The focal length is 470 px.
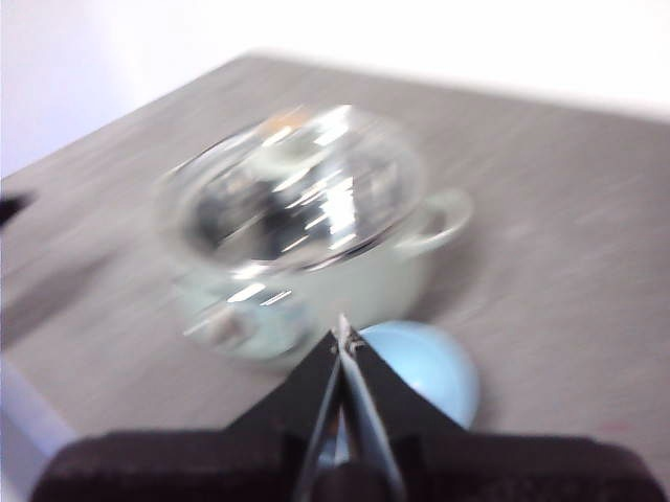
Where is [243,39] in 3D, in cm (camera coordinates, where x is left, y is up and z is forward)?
(22.4, 47.3, 106.4)

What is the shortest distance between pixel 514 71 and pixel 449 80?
0.117 metres

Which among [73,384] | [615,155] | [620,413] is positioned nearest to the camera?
[620,413]

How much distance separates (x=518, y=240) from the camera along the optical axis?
1.768 feet

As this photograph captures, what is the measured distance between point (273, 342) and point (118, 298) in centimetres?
24.7

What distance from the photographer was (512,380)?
16.20 inches

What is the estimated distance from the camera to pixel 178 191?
17.91 inches

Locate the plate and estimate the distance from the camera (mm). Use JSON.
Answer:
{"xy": [424, 370], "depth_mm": 398}

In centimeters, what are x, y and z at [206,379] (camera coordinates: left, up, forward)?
(12.8, -12.2, 44.5)

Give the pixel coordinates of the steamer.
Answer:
[315, 252]

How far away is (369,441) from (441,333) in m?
0.379

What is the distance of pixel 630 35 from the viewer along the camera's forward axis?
0.650 metres

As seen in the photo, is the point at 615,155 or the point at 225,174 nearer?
the point at 225,174

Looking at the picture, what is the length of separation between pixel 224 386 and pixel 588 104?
0.672 metres

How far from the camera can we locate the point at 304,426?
0.080 metres

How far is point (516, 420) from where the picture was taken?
0.383 meters

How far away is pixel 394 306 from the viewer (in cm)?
42.1

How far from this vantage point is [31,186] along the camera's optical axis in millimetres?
739

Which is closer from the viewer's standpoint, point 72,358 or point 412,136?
point 72,358
